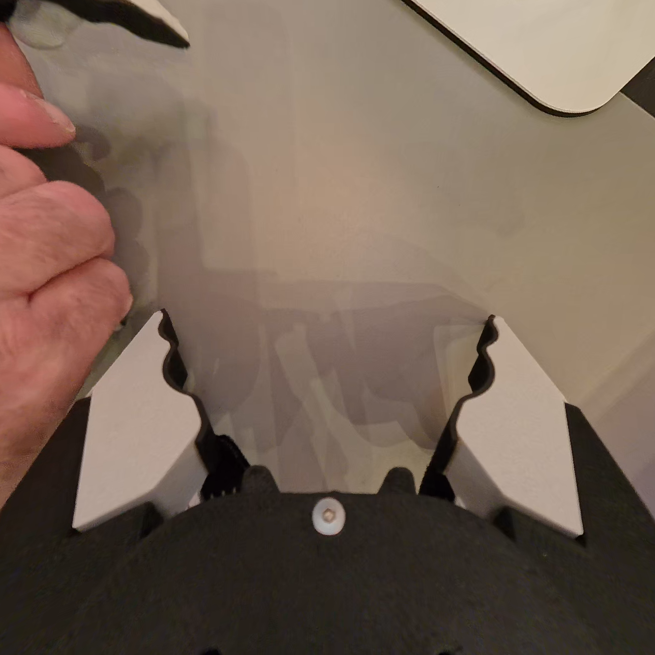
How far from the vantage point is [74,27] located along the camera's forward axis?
0.126m

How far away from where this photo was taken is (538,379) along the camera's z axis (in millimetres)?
85

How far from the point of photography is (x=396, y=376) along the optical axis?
0.135m

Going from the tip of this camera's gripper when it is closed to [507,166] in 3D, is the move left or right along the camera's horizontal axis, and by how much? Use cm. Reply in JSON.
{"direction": "right", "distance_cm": 10.0}

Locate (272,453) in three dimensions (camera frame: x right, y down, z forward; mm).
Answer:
(-26, 59, 130)

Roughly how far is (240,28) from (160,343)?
0.661 ft

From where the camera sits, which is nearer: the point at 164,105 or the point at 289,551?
the point at 289,551

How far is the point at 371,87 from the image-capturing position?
0.162 m

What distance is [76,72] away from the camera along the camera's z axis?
16.2cm

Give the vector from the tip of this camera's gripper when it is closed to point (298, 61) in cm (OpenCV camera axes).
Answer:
(-1.8, -14.5, 1.2)

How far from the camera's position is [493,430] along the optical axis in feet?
0.229

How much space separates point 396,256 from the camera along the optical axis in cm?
14.6

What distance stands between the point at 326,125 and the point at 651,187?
0.184 m

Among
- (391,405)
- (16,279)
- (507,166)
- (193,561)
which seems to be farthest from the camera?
(507,166)

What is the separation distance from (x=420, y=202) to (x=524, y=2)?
0.146 metres

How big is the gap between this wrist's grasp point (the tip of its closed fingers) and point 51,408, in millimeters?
116

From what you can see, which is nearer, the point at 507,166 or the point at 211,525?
the point at 211,525

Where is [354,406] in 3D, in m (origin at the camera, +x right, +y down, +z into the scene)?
(0.013, 0.038, 0.133)

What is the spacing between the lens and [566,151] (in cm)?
15.6

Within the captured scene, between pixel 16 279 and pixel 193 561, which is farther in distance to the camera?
pixel 16 279

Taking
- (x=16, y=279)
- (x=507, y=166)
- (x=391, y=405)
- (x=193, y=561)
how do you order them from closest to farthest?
1. (x=193, y=561)
2. (x=16, y=279)
3. (x=391, y=405)
4. (x=507, y=166)

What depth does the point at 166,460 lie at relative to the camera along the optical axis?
6.2 centimetres

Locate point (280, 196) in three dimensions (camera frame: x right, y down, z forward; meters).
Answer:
(-0.026, -0.072, 0.151)

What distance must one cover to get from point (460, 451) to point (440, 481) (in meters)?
0.076

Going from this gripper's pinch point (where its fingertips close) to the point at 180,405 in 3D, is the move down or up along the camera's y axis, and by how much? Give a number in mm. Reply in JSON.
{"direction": "down", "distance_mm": 36}

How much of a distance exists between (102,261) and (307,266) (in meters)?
0.085

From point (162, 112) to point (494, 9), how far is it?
208 millimetres
